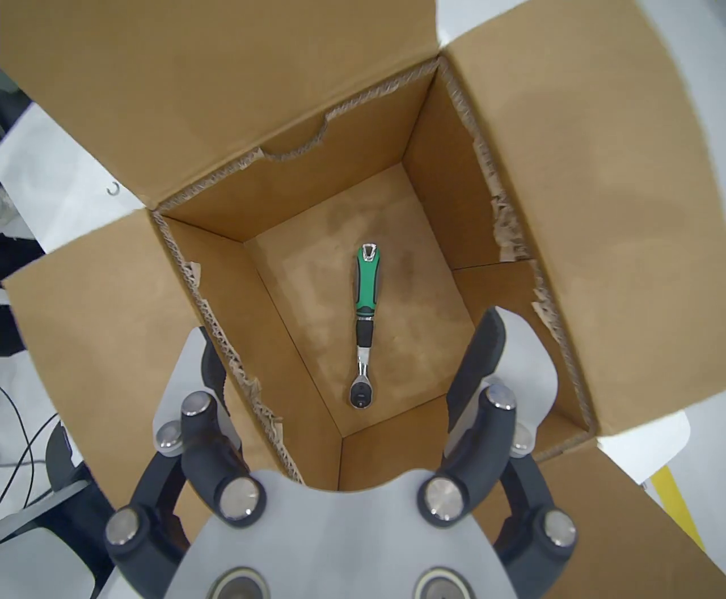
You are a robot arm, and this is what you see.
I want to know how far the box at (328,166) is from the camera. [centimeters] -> 25.7 cm
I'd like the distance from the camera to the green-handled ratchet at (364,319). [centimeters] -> 33.2 cm
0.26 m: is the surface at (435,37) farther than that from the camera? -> nope
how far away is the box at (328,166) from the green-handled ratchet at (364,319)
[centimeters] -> 17.1 cm
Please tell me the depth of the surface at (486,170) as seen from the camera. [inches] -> 7.6 in
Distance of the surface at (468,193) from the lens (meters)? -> 0.226 m
